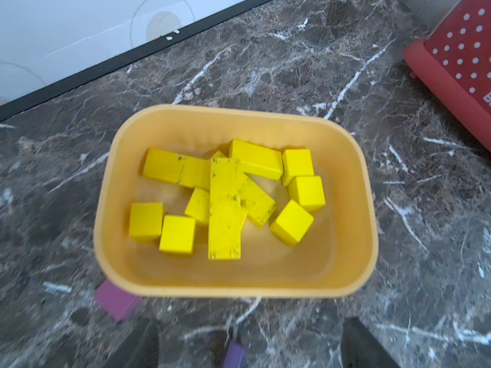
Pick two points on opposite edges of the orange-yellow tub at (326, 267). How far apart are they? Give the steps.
Real size ≈ 24.4 cm
Opposite edges: (99, 199), (372, 204)
Apparent size = √((372 − 99)² + (204 − 199)²) = 273 px
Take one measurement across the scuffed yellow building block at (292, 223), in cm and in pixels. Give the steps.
Real size ≈ 3.1 cm
Opposite edges: (279, 214), (305, 233)
Apparent size = √((305 − 279)² + (233 − 214)²) = 32 px
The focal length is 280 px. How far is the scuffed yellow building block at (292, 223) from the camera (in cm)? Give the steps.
Depth = focal length × real size ÷ apparent size = 280 × 3.1 ÷ 32 = 27.1 cm
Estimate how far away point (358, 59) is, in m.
0.427
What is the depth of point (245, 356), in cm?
26.4
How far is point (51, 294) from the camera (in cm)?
26.1
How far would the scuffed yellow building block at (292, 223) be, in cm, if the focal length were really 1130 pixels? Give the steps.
Depth = focal length × real size ÷ apparent size = 1130 × 3.1 ÷ 32 = 109.5 cm
